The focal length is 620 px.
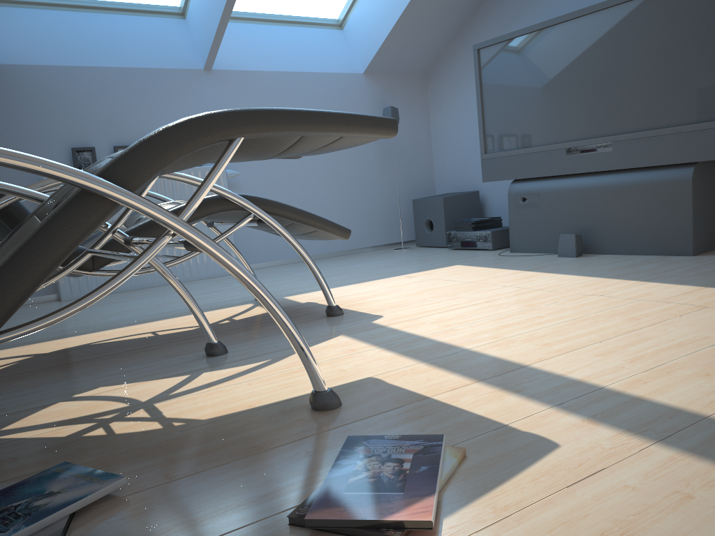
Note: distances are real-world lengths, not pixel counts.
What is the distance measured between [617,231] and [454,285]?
1.19 meters

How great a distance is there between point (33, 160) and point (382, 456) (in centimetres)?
82

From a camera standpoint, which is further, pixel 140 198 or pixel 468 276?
pixel 468 276

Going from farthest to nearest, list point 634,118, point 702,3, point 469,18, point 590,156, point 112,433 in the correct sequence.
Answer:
point 469,18
point 590,156
point 634,118
point 702,3
point 112,433

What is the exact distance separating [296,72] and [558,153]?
2181 mm

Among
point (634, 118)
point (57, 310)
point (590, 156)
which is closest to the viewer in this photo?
point (57, 310)

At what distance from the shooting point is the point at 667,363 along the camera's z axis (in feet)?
5.10

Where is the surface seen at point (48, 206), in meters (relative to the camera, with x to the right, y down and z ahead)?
(-0.83, -0.17, 1.67)

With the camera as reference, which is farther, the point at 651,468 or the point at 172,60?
the point at 172,60

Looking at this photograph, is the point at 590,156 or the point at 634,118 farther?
the point at 590,156

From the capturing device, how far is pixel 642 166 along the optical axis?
348 cm

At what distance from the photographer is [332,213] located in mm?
5132

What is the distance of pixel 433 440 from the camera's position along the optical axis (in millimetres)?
1153

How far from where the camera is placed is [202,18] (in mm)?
4362

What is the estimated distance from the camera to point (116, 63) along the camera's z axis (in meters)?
4.19

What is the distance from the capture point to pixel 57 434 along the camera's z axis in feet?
4.82

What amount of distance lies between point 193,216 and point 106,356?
600 millimetres

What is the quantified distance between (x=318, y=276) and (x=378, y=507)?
1.67 m

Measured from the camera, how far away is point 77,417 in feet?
5.20

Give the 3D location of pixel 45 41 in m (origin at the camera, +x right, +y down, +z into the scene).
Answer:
(-2.03, -1.48, 4.04)

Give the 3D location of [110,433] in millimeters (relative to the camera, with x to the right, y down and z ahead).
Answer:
(-576, 385, 1444)

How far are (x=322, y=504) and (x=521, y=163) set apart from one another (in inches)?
139

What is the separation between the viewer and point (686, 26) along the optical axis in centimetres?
320
